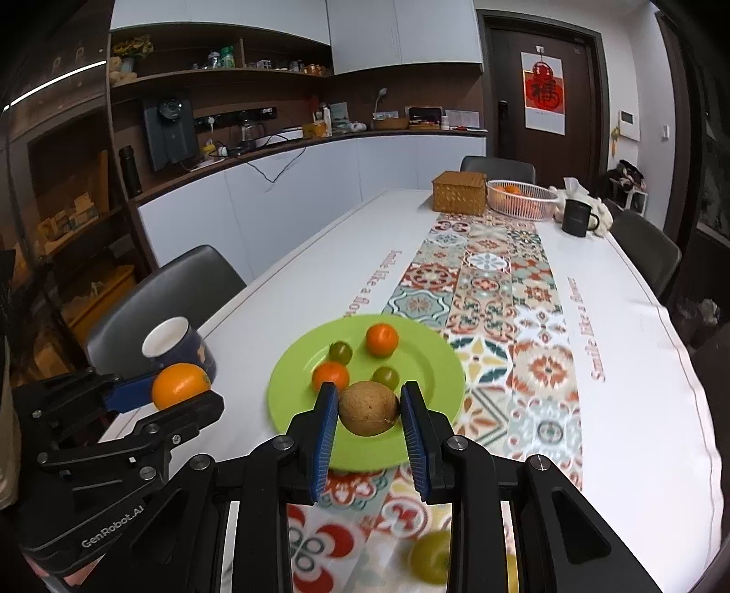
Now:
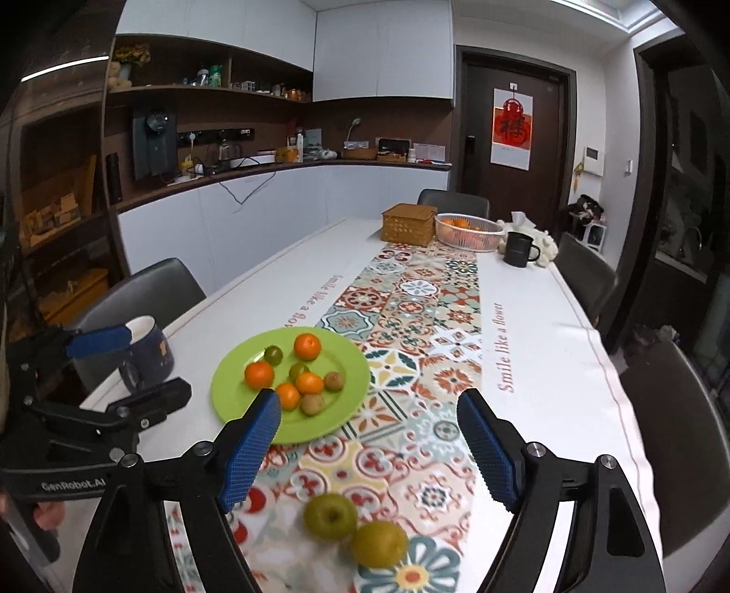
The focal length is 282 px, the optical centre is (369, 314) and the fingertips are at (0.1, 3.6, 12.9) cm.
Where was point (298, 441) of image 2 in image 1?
[386, 466]
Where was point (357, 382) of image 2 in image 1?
[449, 379]
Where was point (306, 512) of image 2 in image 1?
[407, 551]
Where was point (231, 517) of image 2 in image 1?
[310, 563]
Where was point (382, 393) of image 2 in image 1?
[476, 391]
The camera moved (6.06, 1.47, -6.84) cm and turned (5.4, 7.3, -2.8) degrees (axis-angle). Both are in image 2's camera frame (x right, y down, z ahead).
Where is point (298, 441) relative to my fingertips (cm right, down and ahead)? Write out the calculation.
Same point in image 1: (386, 466)
Lens distortion: significant, but it mostly cancels in the depth
With the camera's turn undone = (386, 466) rotated by (-5.4, -7.3, 2.8) degrees = (341, 502)
Shift in y = 502 - 441 = 61 px
Pixels from centre = 502 - 314 = 188 px
Depth = (focal length * move down - pixels from centre * move ahead) / shift = (282 * 1.47 - 188 * (-6.84)) / 61 = (414.54 - (-1285.92)) / 61 = 1700.46 / 61 = 27.9 cm
Right of the camera: about -7.7 cm
Down from the camera: about 13.9 cm
Offset = (right, down, depth) - fingertips = (-7.7, 13.9, 27.9) - (0.1, 3.6, 12.9) = (-7.8, 10.3, 15.0) cm
If I closed now, would that point be between the fingertips? no
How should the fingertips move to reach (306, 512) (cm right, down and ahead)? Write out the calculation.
Same point in image 1: (407, 551)
Lens distortion: too large to triangulate
Depth: about 19.2 cm
Right of the camera: about -5.4 cm
Down from the camera: about 16.8 cm
Offset = (right, down, depth) - fingertips = (-5.4, 16.8, 19.2) - (0.1, 3.6, 12.9) = (-5.5, 13.2, 6.3) cm
If I closed now, would that point be between the fingertips? no
